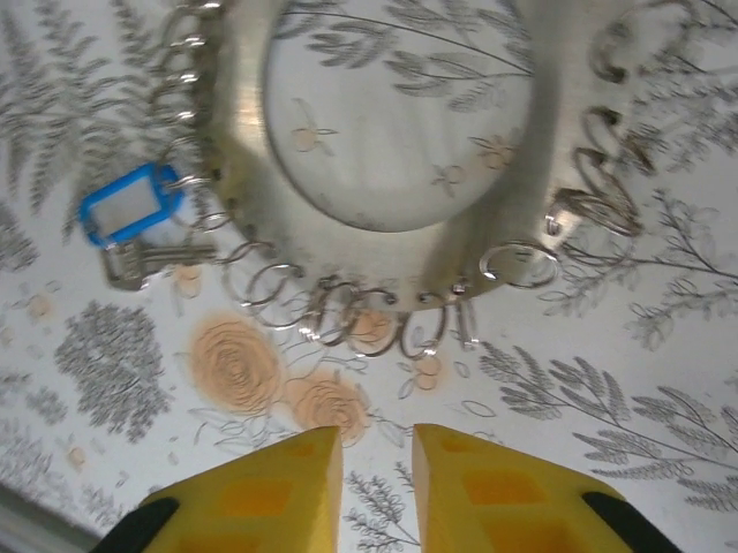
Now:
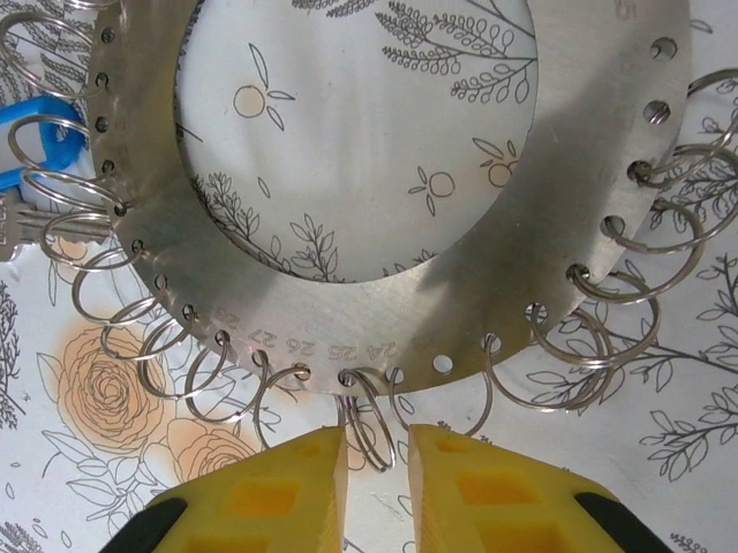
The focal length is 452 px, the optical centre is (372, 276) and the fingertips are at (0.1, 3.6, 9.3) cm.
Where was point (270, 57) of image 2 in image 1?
[313, 105]
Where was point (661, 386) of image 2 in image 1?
[632, 286]
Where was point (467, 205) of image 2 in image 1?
[474, 185]
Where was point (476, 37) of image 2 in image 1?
[459, 66]
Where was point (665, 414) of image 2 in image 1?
[638, 304]
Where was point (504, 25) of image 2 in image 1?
[477, 54]
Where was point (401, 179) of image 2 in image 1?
[424, 175]
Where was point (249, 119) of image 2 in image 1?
[305, 152]
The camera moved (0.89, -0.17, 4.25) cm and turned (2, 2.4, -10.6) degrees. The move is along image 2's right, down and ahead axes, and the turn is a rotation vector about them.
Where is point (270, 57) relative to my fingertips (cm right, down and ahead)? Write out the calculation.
Match in image 1: (313, 105)
Lens distortion: small
Without the rotation = (313, 105) rotated by (-2, -2.4, 10.6) degrees = (325, 112)
Parallax in x = 325 - 270 = 55 px
Pixels from centre = 325 - 372 = -47 px
Depth = (focal length * move right - pixels from centre * move ahead) / parallax = (452 * 0.89 - (-47) * 4.25) / 55 = (402.28 - (-199.75)) / 55 = 602.03 / 55 = 10.9 cm
Right of the camera = (x - centre x) * depth / focal length = (270 - 372) * 10.9 / 452 = -2.5 cm
Down from the camera = (y - centre y) * depth / focal length = (57 - 276) * 10.9 / 452 = -5.3 cm
From the fingertips = (right, down, depth) - fingertips = (-2.5, -5.3, 10.9) - (0.1, 3.6, 9.3) = (-2.6, -8.9, 1.6) cm
Would closing now pinch that exact spot? no
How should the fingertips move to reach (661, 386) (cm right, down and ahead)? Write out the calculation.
Match in image 1: (632, 286)
Lens distortion: small
Without the rotation = (632, 286) rotated by (-2, -2.4, 10.6) degrees = (601, 346)
Parallax in x = 601 - 661 = -60 px
Pixels from centre = 601 - 372 = 229 px
Depth = (focal length * move right - pixels from centre * move ahead) / parallax = (452 * 0.89 - 229 * 4.25) / (-60) = (402.28 - 973.25) / (-60) = -570.97 / (-60) = 9.5 cm
Right of the camera = (x - centre x) * depth / focal length = (661 - 372) * 9.5 / 452 = 6.1 cm
Down from the camera = (y - centre y) * depth / focal length = (386 - 276) * 9.5 / 452 = 2.3 cm
From the fingertips = (right, down, depth) - fingertips = (6.1, 2.3, 9.5) - (0.1, 3.6, 9.3) = (6.0, -1.3, 0.2) cm
Would closing now pinch that exact spot? no
